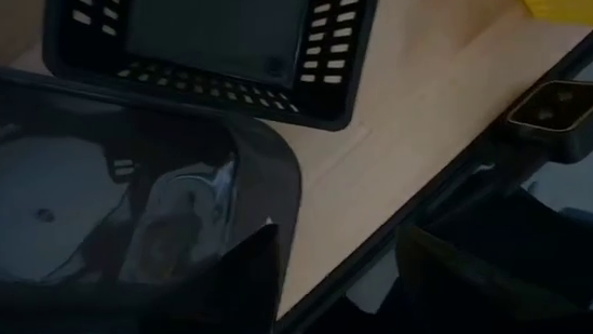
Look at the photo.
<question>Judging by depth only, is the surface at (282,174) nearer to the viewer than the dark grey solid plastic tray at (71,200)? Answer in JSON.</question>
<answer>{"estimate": false}</answer>
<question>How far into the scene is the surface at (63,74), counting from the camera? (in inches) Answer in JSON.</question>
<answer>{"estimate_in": 5.0}</answer>
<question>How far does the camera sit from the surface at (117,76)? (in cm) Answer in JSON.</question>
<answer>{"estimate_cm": 13.9}</answer>
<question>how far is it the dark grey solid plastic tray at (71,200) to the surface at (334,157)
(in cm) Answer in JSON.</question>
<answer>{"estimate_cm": 15.6}</answer>
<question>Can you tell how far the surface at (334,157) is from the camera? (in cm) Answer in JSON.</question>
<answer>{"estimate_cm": 24.4}</answer>
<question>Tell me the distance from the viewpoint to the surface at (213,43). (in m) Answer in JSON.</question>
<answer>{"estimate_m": 0.198}</answer>
